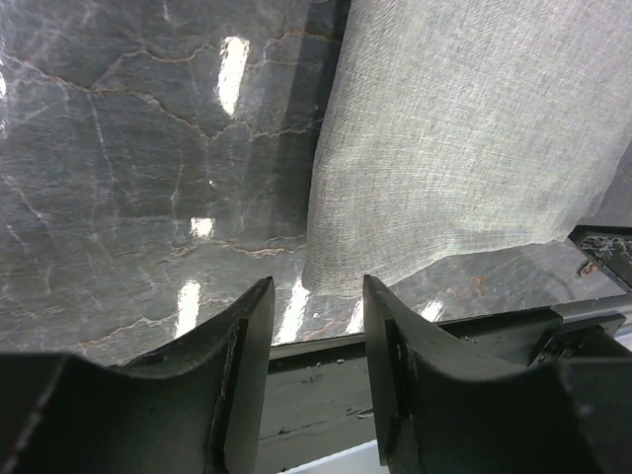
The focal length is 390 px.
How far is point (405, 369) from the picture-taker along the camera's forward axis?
2.97 inches

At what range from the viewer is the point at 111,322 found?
0.537 feet

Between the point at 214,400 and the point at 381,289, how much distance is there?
7.6 cm

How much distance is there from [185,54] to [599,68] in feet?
0.762

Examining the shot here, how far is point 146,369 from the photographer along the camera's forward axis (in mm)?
64

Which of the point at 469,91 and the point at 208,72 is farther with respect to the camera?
the point at 469,91

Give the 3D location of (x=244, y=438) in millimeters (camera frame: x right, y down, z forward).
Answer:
(-18, 47, 90)

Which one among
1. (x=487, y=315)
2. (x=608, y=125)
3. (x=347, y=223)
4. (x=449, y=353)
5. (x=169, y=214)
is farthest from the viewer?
(x=487, y=315)

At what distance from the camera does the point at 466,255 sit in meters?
0.265

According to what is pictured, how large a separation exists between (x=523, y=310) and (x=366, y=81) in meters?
0.315

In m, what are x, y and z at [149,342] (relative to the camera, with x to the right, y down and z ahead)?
(-0.080, 0.048, 0.179)

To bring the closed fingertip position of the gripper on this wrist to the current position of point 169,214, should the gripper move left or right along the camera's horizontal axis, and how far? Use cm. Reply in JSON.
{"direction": "left", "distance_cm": 5.8}

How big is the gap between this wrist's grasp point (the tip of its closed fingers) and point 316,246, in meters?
0.026

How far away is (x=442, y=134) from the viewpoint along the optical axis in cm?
19.3

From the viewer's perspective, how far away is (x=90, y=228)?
13.9 cm

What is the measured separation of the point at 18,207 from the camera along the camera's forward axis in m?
0.125

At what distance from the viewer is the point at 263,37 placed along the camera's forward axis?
132mm

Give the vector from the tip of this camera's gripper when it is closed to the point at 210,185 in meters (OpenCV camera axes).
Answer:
(-0.042, -0.040, 0.003)

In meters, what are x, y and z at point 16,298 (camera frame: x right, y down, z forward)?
(-0.112, 0.022, 0.140)

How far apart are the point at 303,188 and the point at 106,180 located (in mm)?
78

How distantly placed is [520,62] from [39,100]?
0.668 feet

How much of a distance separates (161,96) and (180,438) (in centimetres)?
10.9

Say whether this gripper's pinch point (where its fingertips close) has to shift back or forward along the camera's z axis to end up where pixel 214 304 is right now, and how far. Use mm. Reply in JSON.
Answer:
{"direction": "forward", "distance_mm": 36}

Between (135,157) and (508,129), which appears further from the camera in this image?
(508,129)

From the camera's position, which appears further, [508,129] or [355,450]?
[355,450]

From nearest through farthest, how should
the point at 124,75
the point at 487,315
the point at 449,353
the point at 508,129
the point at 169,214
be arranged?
the point at 449,353, the point at 124,75, the point at 169,214, the point at 508,129, the point at 487,315

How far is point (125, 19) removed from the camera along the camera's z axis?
0.112 metres
